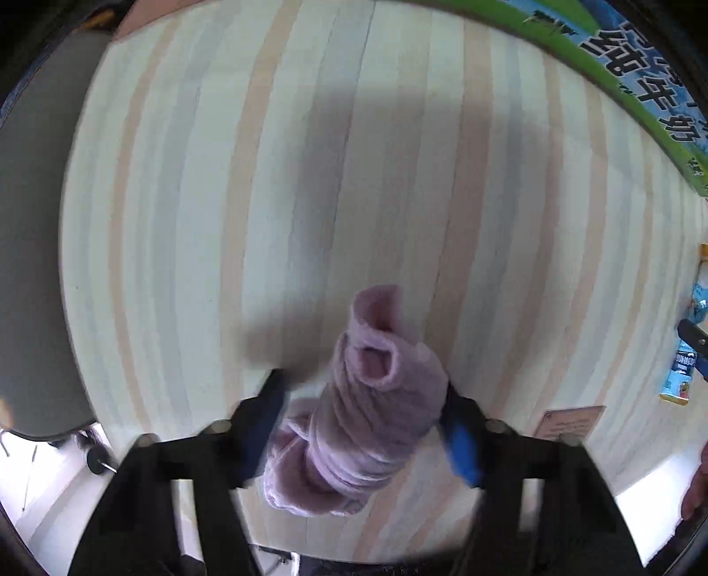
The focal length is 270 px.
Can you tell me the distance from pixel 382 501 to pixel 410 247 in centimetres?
13.9

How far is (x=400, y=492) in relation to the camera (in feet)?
0.403

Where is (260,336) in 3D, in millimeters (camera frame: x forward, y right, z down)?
(97, -36, 13)

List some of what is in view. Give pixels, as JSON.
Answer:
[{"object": "rolled lilac cloth", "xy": [367, 408]}]

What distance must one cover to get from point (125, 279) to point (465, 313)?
0.483 feet

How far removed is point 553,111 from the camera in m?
0.068

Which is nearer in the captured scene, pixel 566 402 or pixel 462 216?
pixel 462 216

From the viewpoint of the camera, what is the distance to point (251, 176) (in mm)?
81

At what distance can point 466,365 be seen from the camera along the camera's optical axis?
0.323 ft

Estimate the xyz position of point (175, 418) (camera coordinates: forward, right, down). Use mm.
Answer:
(112, -98, 63)

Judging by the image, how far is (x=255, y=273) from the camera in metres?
0.090

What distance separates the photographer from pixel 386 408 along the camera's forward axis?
0.080 m

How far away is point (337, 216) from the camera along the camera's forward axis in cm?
8.4

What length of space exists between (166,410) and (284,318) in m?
0.094

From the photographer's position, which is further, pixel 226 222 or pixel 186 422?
pixel 186 422

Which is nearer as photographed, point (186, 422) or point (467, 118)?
point (467, 118)

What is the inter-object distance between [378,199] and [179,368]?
110 mm

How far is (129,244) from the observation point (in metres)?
0.087
